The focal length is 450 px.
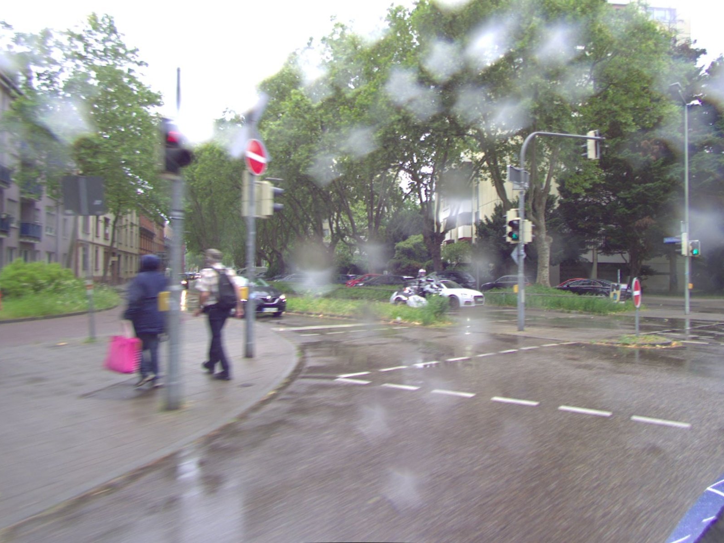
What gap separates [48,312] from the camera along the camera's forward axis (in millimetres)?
14622

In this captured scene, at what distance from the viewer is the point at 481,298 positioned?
2042cm

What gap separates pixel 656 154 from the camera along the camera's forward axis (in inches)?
1171

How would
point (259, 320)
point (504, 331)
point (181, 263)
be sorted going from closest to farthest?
point (181, 263) < point (504, 331) < point (259, 320)

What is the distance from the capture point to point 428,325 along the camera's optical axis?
12557 millimetres

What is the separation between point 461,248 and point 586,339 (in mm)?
37461

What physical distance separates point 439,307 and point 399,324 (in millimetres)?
1397

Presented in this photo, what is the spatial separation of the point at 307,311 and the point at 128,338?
10877mm

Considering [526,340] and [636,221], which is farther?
[636,221]

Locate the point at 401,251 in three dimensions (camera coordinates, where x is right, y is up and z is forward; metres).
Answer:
(5.48, 2.66, 62.46)

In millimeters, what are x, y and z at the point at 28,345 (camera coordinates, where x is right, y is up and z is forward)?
(-6385, -1358, 8595)

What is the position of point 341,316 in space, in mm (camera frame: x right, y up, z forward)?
(-672, -1446, 14955)

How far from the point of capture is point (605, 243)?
124 ft

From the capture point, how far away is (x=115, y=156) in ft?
71.9

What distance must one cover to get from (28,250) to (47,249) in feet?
10.5

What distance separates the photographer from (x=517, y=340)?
958 centimetres

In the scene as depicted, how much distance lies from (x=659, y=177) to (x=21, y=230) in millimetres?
42061

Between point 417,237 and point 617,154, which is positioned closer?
point 617,154

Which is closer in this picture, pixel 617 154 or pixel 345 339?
pixel 345 339

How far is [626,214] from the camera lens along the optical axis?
1215 inches

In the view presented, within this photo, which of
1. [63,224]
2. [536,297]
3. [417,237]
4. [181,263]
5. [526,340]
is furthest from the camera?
[417,237]

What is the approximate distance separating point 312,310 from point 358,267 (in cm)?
6166

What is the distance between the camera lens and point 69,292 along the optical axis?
18.0 meters
